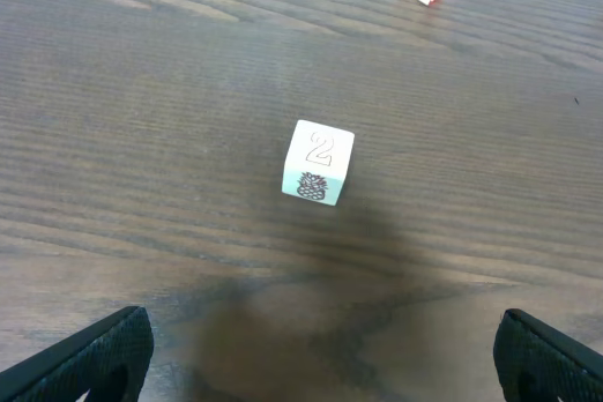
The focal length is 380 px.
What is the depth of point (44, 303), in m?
0.163
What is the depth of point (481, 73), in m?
0.277
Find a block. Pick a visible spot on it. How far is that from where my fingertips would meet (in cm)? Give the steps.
Where the fingertips would meet: pixel (316, 326), depth ≈ 9.5 cm
Block: pixel (319, 155), depth ≈ 18.2 cm
Ahead = object depth − fingertip depth = 18.2 − 9.5 = 8.7 cm
Right of the fingertips ≈ 0.0 cm
Down from the fingertips ≈ -5.2 cm
Distance = √(ahead² + right² + down²) = √(8.7² + 0.0² + (-5.2)²) = 10.1 cm
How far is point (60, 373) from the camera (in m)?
0.064
